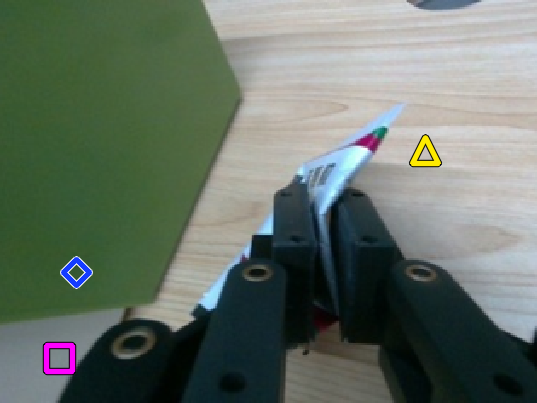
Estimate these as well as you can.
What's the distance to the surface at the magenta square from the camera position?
11.6 centimeters.
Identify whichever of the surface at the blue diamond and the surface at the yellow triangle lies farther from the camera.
The surface at the yellow triangle.
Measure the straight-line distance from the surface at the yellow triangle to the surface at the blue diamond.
13.2 centimeters.
